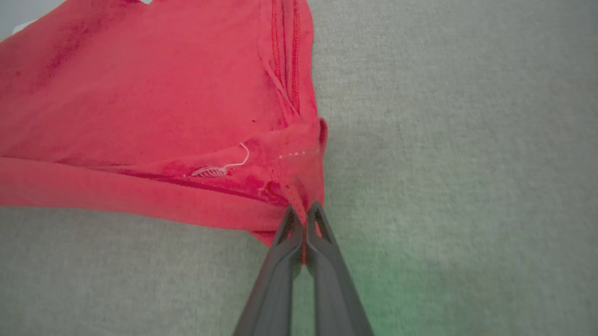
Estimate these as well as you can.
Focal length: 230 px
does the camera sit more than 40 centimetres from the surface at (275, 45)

no

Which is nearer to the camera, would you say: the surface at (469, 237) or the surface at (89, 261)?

the surface at (469, 237)

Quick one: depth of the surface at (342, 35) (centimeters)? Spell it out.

twenty centimetres

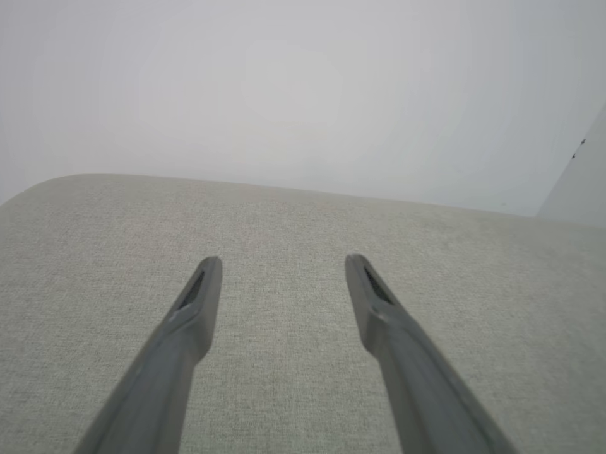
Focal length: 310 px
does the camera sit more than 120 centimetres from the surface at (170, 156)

no

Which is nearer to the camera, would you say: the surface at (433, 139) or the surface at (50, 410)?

the surface at (50, 410)

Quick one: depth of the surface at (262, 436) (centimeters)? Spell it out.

nineteen centimetres

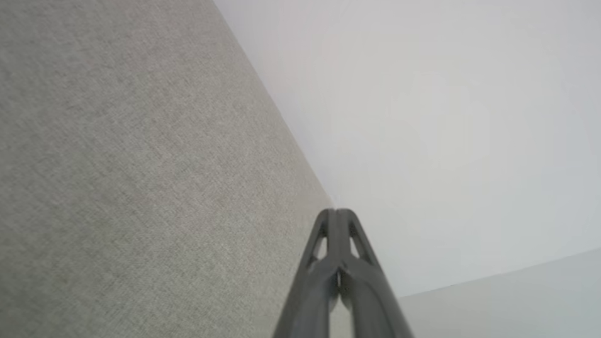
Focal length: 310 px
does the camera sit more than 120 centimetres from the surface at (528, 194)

no

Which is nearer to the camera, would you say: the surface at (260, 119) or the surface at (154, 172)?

the surface at (154, 172)

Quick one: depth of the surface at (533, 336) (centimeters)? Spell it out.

eighty-six centimetres

